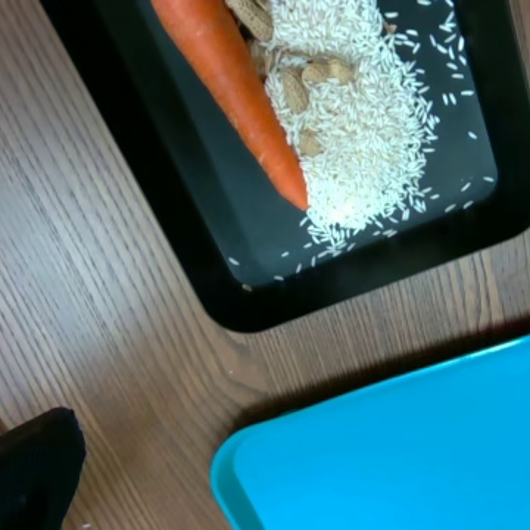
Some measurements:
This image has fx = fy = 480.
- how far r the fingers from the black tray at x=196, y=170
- Around 20.3 cm to the black tray.
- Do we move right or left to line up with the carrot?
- I'd say left.
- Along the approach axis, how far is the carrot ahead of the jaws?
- That'd be 17.1 cm.
